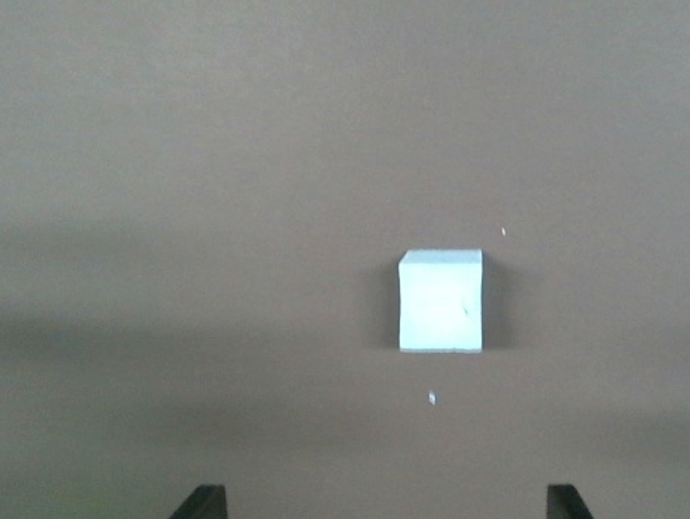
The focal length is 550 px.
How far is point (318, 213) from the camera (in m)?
0.424
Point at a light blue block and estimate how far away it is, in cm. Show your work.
Pixel: (441, 281)
Opposite edges: (400, 301), (480, 301)
Size in pixels = 480 - 400 = 80 px
Actual size ~ 5.5 cm
Distance from the camera = focal length * actual size / size in pixels = 550 * 5.5 / 80 = 37.8 cm
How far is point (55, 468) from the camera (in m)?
0.506
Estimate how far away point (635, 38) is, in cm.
37.4
